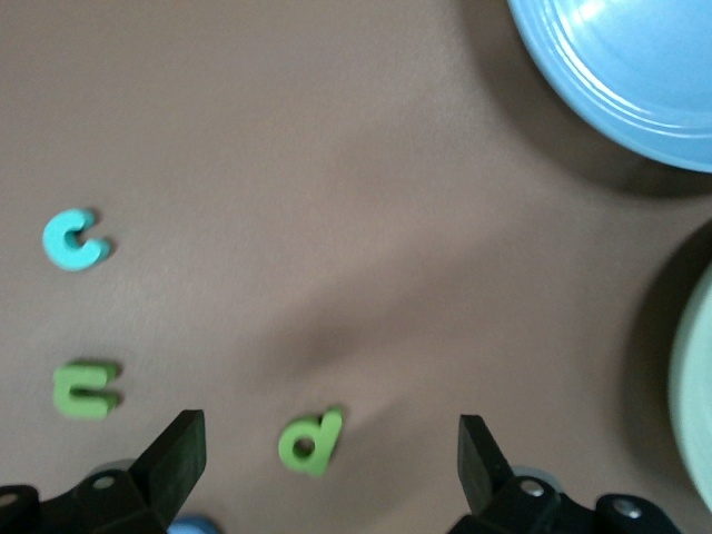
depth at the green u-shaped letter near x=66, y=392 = 193 mm
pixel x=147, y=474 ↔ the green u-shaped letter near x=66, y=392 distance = 109 mm
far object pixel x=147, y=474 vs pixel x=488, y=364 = pixel x=488, y=364
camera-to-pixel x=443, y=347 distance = 202 mm
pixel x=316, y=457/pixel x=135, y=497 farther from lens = pixel x=316, y=457
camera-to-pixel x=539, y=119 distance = 190 mm
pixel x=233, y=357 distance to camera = 200 mm
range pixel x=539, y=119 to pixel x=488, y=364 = 113 mm
